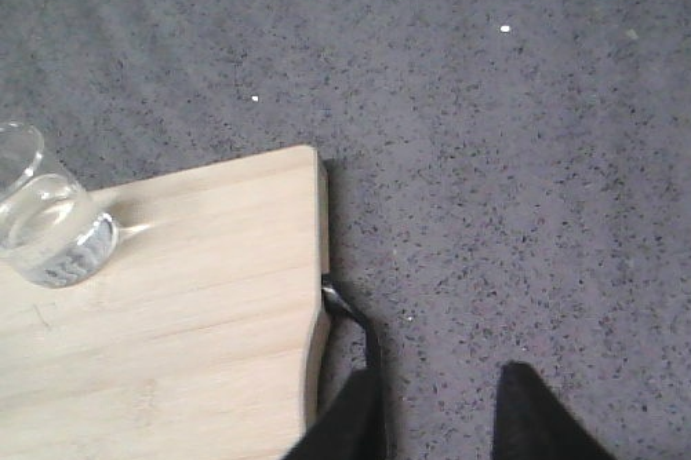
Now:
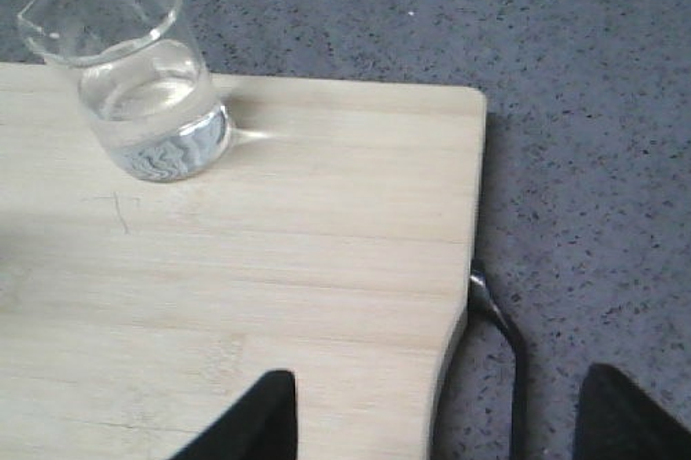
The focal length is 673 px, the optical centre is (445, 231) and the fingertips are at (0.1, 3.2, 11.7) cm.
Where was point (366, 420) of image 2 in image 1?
[254, 413]
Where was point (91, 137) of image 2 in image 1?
[6, 267]
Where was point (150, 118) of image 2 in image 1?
[43, 237]
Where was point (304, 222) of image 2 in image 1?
[187, 283]
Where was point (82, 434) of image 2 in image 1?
out of view
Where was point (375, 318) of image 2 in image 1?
[252, 338]
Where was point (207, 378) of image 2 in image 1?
[130, 418]
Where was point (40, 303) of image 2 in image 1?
out of view
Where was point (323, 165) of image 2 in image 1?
[195, 237]
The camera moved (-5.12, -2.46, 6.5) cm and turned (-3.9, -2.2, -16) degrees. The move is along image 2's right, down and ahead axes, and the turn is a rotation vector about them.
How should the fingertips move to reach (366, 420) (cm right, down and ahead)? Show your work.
Match in image 1: (254, 413)
Lens distortion: small
Corrected for the turn = (254, 413) rotated by (3.9, 2.2, 16) degrees = (248, 309)
Parallax in x = 248 - 366 = -118 px
Pixels from centre = 248 - 445 = -197 px
Depth = (focal length * move right - pixels from centre * move ahead) / parallax = (673 * (-5.12) - (-197) * 6.5) / (-118) = (-3445.76 - (-1280.5)) / (-118) = -2165.26 / (-118) = 18.3 cm
Right of the camera = (x - centre x) * depth / focal length = (366 - 445) * 18.3 / 673 = -2.1 cm
Down from the camera = (y - centre y) * depth / focal length = (420 - 231) * 18.3 / 673 = 5.1 cm
From the fingertips = (right, down, depth) - fingertips = (-2.1, 5.1, 18.3) - (0.1, 3.2, 11.7) = (-2.2, 1.9, 6.6) cm
Is that point where the fingertips would close? no
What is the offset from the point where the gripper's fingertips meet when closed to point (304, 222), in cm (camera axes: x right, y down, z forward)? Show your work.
Match in image 1: (187, 283)
Lens distortion: small
Corrected for the turn = (187, 283) rotated by (3.9, 2.2, 16) degrees = (218, 169)
Parallax in x = 218 - 304 = -86 px
Pixels from centre = 218 - 445 = -227 px
Depth = (focal length * move right - pixels from centre * move ahead) / parallax = (673 * (-5.12) - (-227) * 6.5) / (-86) = (-3445.76 - (-1475.5)) / (-86) = -1970.26 / (-86) = 22.9 cm
Right of the camera = (x - centre x) * depth / focal length = (304 - 445) * 22.9 / 673 = -4.8 cm
Down from the camera = (y - centre y) * depth / focal length = (222 - 231) * 22.9 / 673 = -0.3 cm
From the fingertips = (right, down, depth) - fingertips = (-4.8, -0.3, 22.9) - (0.1, 3.2, 11.7) = (-4.9, -3.5, 11.2) cm
Is that point where the fingertips would close? no
